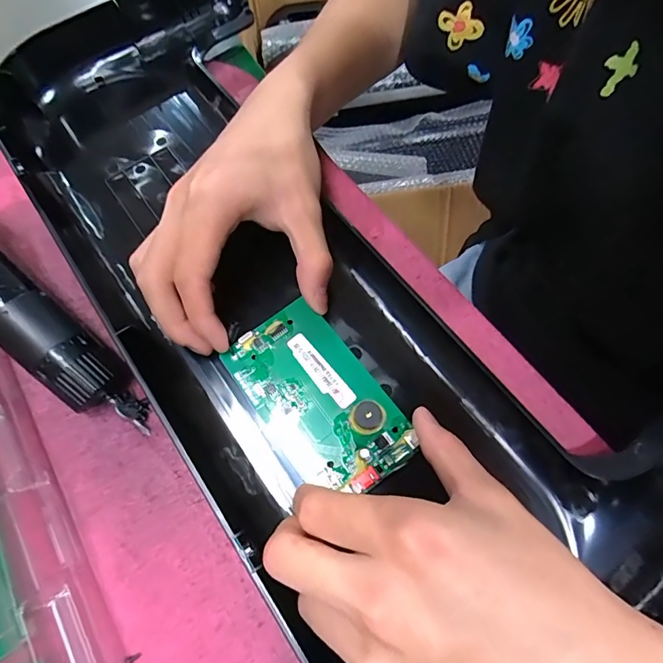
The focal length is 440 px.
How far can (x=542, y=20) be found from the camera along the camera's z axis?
261mm

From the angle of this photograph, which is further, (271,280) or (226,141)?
(271,280)

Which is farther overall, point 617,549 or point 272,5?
point 272,5

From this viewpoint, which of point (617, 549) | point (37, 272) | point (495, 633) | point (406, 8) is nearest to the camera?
point (495, 633)

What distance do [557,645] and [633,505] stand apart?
0.11 m

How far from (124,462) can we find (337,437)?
0.12 meters

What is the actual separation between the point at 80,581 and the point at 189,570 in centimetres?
5.2

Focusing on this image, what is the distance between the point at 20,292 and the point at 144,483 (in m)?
0.12

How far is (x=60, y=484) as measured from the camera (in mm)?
233

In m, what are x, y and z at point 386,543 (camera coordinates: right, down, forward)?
(0.018, 0.070, 0.145)

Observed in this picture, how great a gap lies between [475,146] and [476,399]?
0.76 m

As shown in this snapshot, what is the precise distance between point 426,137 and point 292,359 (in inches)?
28.68

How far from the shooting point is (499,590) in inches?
5.41

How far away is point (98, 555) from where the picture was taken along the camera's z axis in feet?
0.71

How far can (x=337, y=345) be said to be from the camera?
0.809 ft

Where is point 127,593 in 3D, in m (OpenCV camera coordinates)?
(-0.098, 0.126, 0.212)

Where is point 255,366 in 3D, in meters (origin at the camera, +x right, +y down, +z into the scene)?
(-0.042, 0.019, 0.243)

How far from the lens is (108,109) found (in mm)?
339

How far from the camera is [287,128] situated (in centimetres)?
24.1

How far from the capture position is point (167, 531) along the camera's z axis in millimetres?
222

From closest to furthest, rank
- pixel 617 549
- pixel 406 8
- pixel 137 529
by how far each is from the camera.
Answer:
pixel 617 549 < pixel 137 529 < pixel 406 8

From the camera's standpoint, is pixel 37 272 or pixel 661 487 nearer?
pixel 661 487

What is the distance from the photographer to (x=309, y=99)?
10.04 inches
